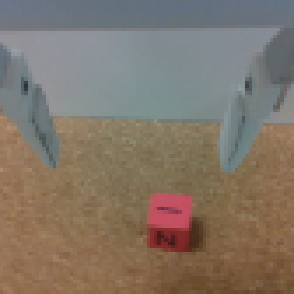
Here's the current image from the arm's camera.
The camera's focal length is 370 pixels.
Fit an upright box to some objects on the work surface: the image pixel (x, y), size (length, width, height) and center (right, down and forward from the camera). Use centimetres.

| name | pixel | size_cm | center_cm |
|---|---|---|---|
| red cube | [169, 218] | [3.6, 3.6, 3.6] | [2.1, 6.7, 32.1] |

